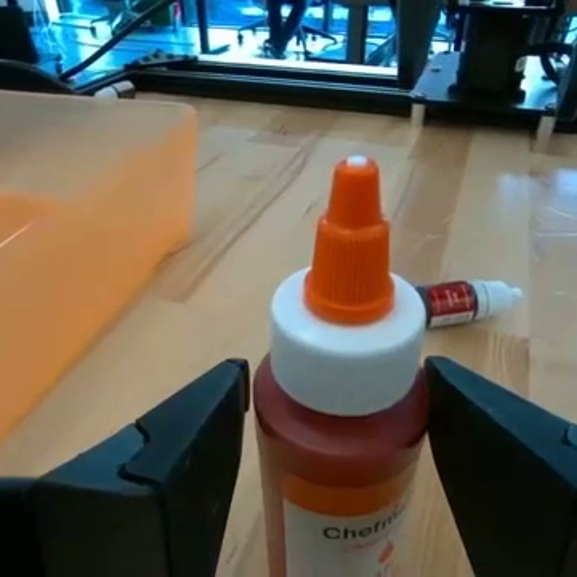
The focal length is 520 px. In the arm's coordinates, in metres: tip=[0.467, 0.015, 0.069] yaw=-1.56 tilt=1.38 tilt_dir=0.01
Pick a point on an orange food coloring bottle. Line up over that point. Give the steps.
Orange food coloring bottle: at (338, 321)
Going straight down, the gripper lands at: (322, 572)
Offset right in the picture ≈ -0.002 m
Offset up in the picture ≈ -0.015 m (as if seen from straight overhead; perspective puts the point's pixel above the landing spot)
Picture right, in the arm's axes = (cos(yaw), sin(yaw)) = (cos(-1.56), sin(-1.56)) = (0.011, -1.000)
Picture up, in the arm's axes = (-sin(yaw), cos(yaw)) = (1.000, 0.011)
Move = offset right × picture right + offset up × picture up = -0.002 × (0.011, -1.000) + (-0.015) × (1.000, 0.011) = (-0.015, 0.002) m
New position = tip + move = (0.467, 0.015) + (-0.015, 0.002) = (0.452, 0.017) m
Length of the move = √((-0.015)² + 0.002²) = 0.015 m
Already lined up (within 0.02 m)? 0.015 < 0.02, so yes
